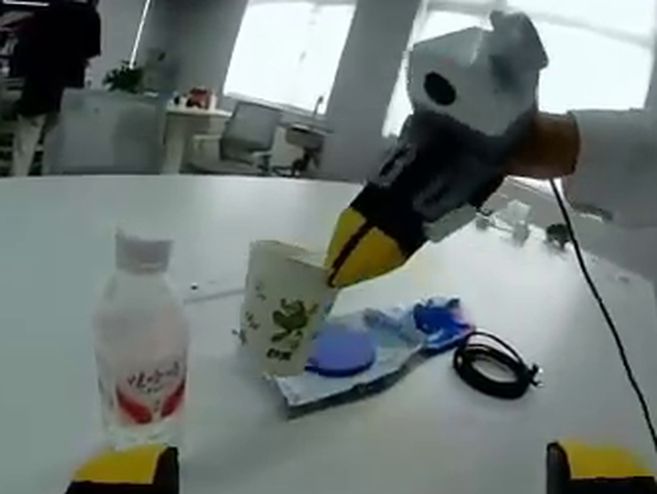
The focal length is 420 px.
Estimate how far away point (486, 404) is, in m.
0.442
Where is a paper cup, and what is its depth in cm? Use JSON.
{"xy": [292, 296], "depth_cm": 25.2}
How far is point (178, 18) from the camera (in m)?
4.771
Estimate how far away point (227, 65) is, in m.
4.162
